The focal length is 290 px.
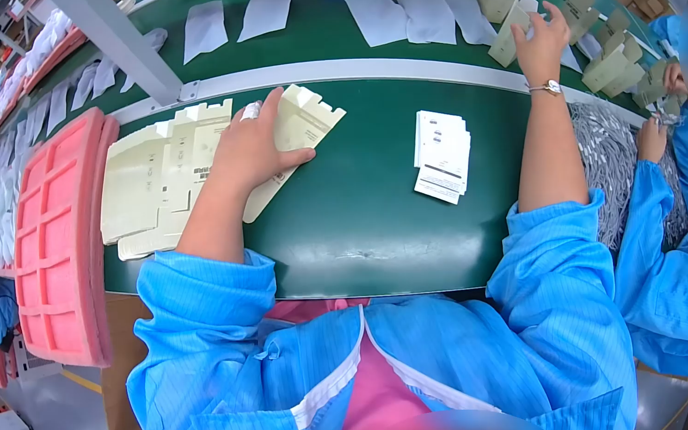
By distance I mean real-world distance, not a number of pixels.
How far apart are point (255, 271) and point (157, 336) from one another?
0.14 m

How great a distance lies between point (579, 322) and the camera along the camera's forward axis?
0.16 m

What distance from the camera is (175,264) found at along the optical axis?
0.26 m

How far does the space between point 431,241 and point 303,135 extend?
21.2 cm

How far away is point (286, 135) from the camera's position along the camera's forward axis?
36.6cm

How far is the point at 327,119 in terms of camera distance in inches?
14.54

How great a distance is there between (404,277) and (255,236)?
191 mm

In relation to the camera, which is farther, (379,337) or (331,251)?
(331,251)

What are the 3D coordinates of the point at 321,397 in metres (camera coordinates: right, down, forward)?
(-0.016, 0.122, 0.164)

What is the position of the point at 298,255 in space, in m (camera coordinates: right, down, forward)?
(-0.055, 0.049, 0.343)

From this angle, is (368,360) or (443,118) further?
(443,118)

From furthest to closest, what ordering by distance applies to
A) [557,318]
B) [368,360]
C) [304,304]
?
[304,304] > [368,360] > [557,318]

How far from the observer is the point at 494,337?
20.8 centimetres

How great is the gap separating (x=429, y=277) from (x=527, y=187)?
17.1 cm

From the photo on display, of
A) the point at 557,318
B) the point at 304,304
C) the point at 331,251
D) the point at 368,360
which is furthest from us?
the point at 304,304

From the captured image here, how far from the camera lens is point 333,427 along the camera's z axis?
15.9 centimetres

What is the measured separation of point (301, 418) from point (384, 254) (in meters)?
0.22

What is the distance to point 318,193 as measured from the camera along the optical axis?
13.68 inches

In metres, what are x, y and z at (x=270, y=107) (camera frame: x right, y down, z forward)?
(-0.088, -0.130, 0.320)

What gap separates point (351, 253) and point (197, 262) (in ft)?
0.57

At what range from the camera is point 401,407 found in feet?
0.63

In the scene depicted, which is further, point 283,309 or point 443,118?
point 283,309

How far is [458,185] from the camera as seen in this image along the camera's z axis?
33.3 centimetres
